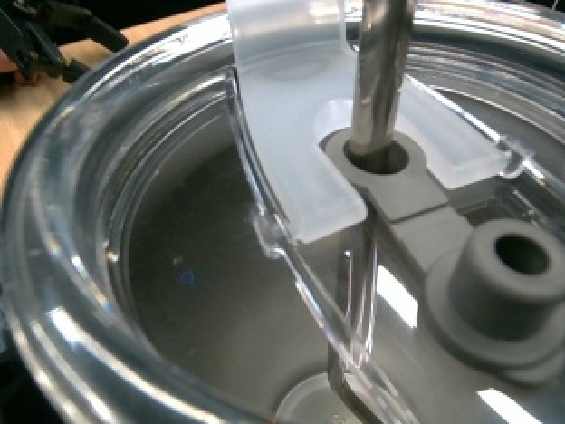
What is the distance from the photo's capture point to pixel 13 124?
1.318 feet

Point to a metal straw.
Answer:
[381,69]

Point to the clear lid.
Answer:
[196, 269]

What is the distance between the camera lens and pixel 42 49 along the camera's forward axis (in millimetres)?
381

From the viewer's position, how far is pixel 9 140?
1.260 feet

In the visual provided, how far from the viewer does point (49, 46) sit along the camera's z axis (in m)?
0.385

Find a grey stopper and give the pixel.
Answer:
[513, 276]

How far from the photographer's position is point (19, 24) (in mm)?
373
